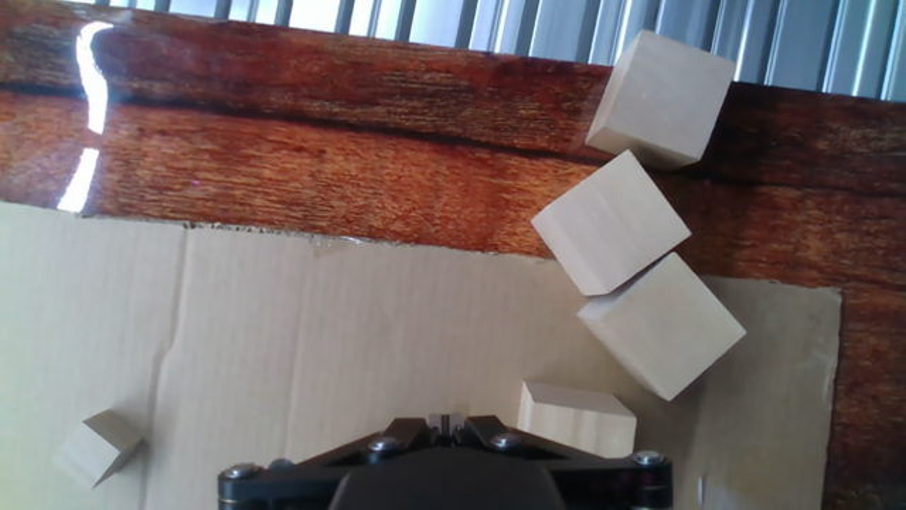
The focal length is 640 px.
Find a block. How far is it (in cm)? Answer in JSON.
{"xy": [609, 227], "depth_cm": 36.3}
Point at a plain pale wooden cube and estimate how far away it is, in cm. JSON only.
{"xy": [92, 455], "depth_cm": 38.5}
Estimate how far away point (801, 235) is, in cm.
42.6
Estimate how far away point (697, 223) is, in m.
0.426
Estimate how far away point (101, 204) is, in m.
0.423
